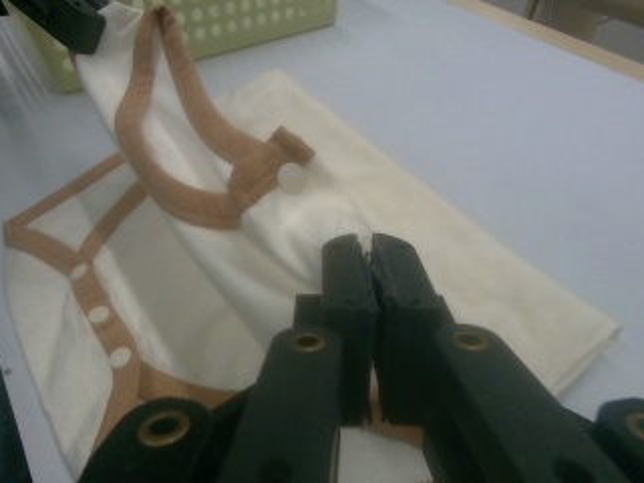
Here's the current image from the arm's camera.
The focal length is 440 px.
**Compute the depth of the surface at <369, 188> in camera coordinates. Give it in cm. Answer in a sentence.**
The camera is separated from the surface at <369, 188> by 27.2 centimeters.

**Can you tell me which is farther away, the surface at <196, 157> or the surface at <339, 33>? Answer in a sentence.**
From the camera's viewpoint, the farther of the surface at <196, 157> and the surface at <339, 33> is the surface at <339, 33>.

**What is the depth value of the surface at <97, 397>, in cm? Answer in a sentence.**
In this image, the depth of the surface at <97, 397> is roughly 17.4 centimeters.

**Distance of the surface at <409, 159> from the lens, in cm? Answer in a sentence.**
The z-distance from the camera to the surface at <409, 159> is 29.3 centimeters.

**How far is the surface at <409, 159> from the surface at <97, 397>, in cm? Answer in a sentence.**
The direct distance between the surface at <409, 159> and the surface at <97, 397> works out to 22.3 centimeters.

**If I'm looking through this camera, how far away is the surface at <598, 316>, in cm? Answer in a sentence.**
Looking through the camera, the surface at <598, 316> is about 21.0 centimeters away.

**Estimate depth: the surface at <35, 274>. Give it in cm. Answer in a sentence.**
The surface at <35, 274> has a depth from the camera of 21.3 centimeters.

